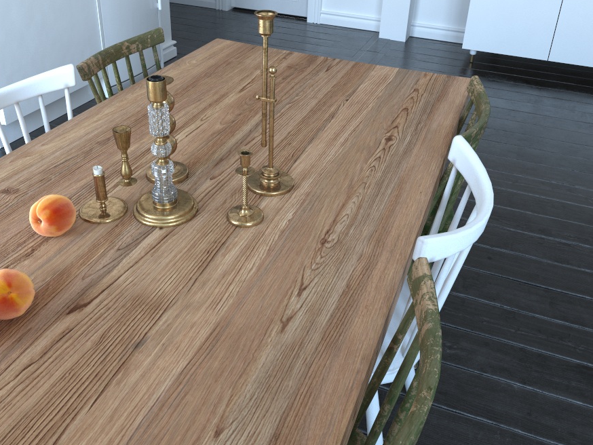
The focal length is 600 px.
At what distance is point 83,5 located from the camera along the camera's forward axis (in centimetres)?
318

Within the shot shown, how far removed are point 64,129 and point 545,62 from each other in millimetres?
3989

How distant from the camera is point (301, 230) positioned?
126 centimetres

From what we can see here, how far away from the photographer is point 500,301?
2199 millimetres

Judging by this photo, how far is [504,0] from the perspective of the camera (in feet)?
13.3

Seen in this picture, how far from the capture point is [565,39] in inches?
159

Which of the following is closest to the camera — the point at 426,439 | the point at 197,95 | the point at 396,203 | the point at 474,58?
the point at 396,203

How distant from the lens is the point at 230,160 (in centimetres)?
151

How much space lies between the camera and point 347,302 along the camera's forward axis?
108cm

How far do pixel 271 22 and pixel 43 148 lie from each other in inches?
28.0

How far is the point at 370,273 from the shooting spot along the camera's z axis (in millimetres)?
1150

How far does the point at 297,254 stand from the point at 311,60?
1.19 m

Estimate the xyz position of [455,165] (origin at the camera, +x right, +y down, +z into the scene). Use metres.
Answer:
(0.37, -0.13, 1.38)

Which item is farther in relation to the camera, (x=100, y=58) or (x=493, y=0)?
(x=493, y=0)

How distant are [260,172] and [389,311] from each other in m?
0.49

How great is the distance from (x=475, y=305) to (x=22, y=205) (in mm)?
1548

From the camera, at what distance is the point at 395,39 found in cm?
483

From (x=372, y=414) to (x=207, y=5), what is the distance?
4.87 metres

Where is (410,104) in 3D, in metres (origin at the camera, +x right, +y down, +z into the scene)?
(0.36, -0.37, 1.86)

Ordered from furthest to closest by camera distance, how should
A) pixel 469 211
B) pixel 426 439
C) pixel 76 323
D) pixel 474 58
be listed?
pixel 474 58 > pixel 469 211 > pixel 426 439 > pixel 76 323

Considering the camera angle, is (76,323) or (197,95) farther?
(197,95)

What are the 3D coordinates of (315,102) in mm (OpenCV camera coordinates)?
(59, -376, 1850)

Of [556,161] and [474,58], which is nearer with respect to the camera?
[556,161]
